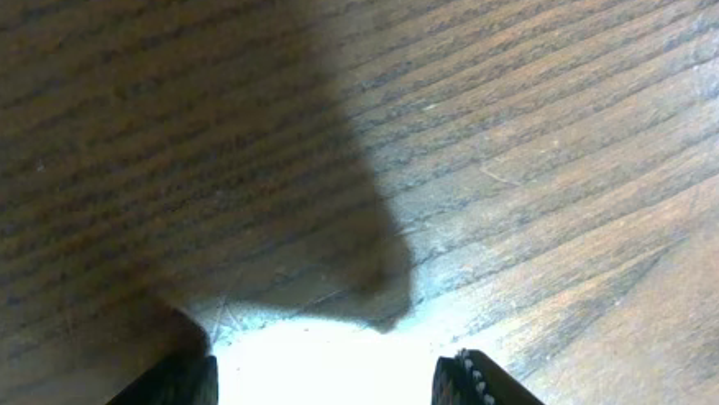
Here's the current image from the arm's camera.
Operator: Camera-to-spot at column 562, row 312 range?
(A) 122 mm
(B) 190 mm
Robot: (A) 122 mm
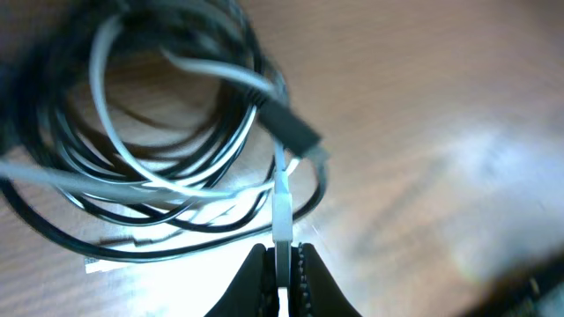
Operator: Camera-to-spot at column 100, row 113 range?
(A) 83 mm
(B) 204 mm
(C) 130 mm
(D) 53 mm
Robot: (C) 130 mm
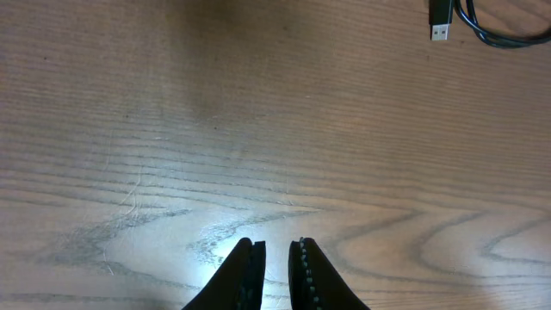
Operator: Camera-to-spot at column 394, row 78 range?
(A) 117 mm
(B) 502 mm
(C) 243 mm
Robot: (C) 243 mm
